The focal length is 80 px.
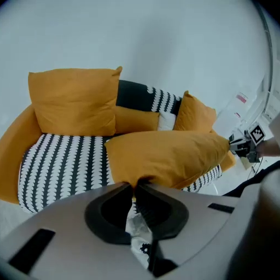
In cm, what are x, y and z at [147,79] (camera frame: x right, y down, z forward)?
(6.0, -43.3, 51.2)

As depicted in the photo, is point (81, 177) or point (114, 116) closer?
point (81, 177)

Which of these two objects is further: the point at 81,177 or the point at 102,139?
the point at 102,139

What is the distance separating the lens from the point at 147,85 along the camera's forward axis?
544mm

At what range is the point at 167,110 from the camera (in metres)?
0.65

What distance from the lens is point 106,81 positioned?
0.945 feet

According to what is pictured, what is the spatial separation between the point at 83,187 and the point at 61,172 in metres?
0.13

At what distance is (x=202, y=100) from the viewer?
766 millimetres

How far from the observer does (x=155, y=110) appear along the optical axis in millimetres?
618

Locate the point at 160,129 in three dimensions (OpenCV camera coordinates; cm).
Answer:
(16.2, -8.0, 64.4)

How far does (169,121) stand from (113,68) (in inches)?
21.55

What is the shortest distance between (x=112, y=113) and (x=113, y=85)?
0.14 metres

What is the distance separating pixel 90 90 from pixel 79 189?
0.41 meters

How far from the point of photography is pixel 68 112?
300 millimetres

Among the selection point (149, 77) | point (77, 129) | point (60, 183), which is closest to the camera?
point (60, 183)

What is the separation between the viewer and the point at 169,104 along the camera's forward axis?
63.2cm

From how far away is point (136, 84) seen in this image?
49.2 cm
